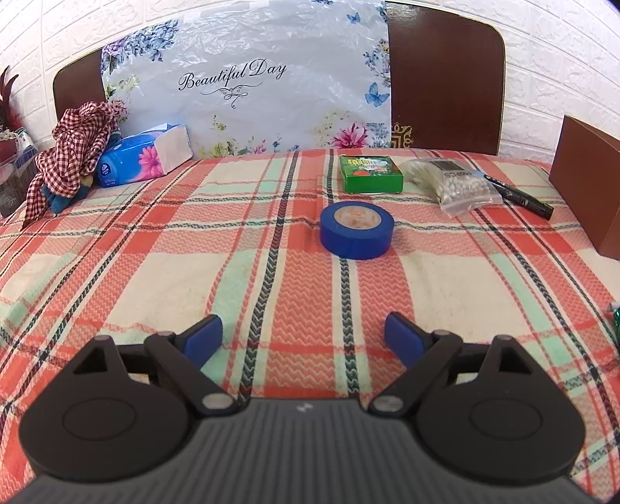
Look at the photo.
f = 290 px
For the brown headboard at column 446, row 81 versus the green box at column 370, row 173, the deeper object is the brown headboard.
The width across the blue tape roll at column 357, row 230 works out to 52 mm.
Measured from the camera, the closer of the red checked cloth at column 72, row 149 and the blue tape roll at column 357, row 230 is the blue tape roll.
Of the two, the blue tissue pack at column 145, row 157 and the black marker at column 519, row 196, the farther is the blue tissue pack.
